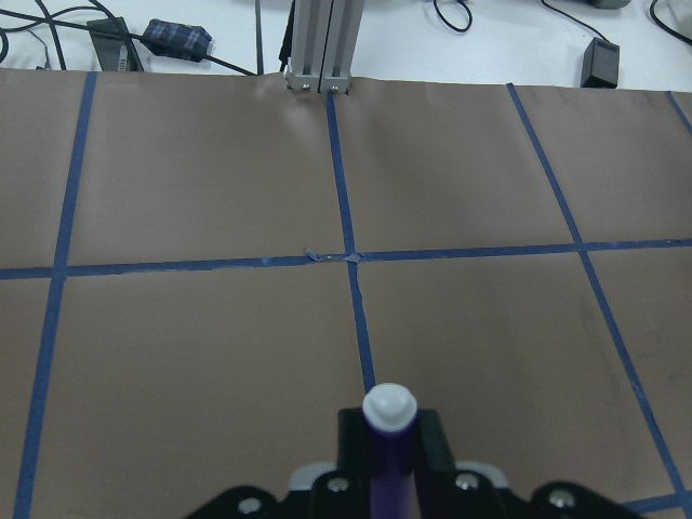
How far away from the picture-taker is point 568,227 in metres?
0.526

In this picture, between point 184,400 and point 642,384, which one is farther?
point 642,384

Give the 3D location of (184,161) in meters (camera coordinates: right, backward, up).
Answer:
(-0.159, -0.484, 0.096)

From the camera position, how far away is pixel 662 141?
0.620m

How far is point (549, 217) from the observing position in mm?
527

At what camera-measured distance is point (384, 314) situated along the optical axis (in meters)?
0.440

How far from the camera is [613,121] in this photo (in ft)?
2.043

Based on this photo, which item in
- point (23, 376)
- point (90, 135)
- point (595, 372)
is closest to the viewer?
point (23, 376)

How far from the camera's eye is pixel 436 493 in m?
0.110

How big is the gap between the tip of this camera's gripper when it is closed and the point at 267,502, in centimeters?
6.4

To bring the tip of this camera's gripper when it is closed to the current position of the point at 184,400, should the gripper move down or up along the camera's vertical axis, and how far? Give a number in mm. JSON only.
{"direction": "down", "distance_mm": 47}

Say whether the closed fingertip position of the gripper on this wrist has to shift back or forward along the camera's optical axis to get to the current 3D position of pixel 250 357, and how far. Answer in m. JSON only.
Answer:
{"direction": "forward", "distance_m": 0.242}

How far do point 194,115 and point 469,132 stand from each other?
301 millimetres

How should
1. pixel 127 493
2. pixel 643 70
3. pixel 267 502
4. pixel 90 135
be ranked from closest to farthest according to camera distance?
pixel 267 502, pixel 127 493, pixel 90 135, pixel 643 70

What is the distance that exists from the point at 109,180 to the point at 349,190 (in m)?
0.224

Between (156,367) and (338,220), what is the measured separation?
8.16 inches

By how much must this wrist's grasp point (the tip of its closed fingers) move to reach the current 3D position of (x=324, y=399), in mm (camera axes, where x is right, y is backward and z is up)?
(-31, -235, -51)

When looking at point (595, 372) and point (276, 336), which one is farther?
point (595, 372)

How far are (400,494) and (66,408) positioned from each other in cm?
31.8

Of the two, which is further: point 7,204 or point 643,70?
point 643,70

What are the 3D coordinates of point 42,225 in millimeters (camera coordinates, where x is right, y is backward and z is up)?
(-261, -427, 31)

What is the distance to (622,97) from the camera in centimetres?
64.9

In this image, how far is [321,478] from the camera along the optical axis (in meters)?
0.116

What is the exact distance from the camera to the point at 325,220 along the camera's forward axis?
1.569ft

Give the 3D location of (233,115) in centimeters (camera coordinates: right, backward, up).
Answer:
(-12.1, -52.2, 15.3)

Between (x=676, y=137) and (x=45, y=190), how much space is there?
0.711 meters

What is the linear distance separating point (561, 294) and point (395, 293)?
0.166m
